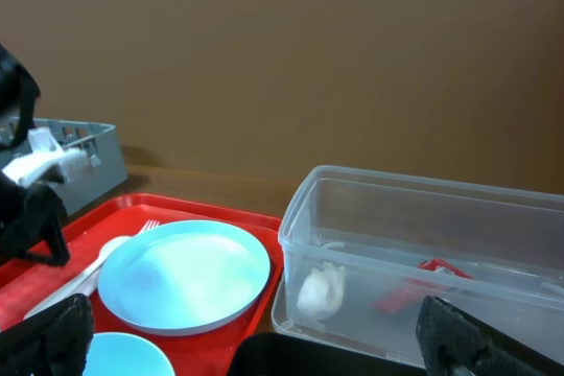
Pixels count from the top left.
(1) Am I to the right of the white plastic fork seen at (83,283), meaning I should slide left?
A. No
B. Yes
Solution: B
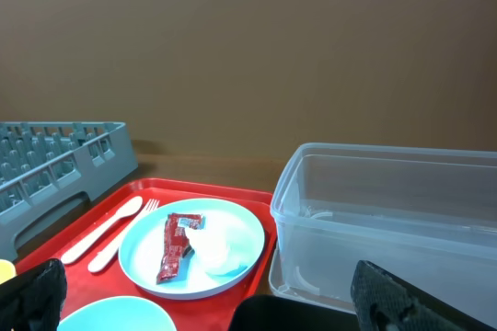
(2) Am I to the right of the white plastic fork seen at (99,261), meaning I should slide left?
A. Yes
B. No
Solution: A
